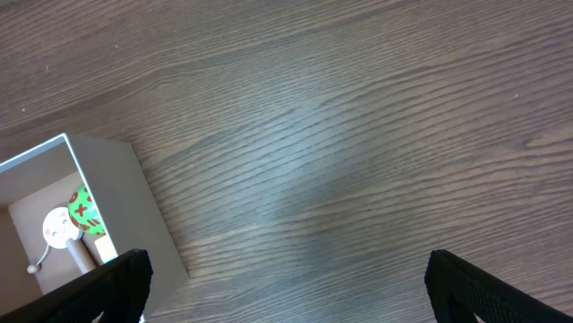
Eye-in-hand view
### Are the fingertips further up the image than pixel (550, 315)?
yes

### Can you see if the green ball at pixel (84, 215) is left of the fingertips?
yes

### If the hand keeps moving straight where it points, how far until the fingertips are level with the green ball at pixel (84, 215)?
approximately 17.4 cm

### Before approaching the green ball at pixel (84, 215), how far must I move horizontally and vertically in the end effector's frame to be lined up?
left 20.8 cm; down 10.5 cm

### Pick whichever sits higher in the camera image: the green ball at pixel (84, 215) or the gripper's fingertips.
the green ball at pixel (84, 215)

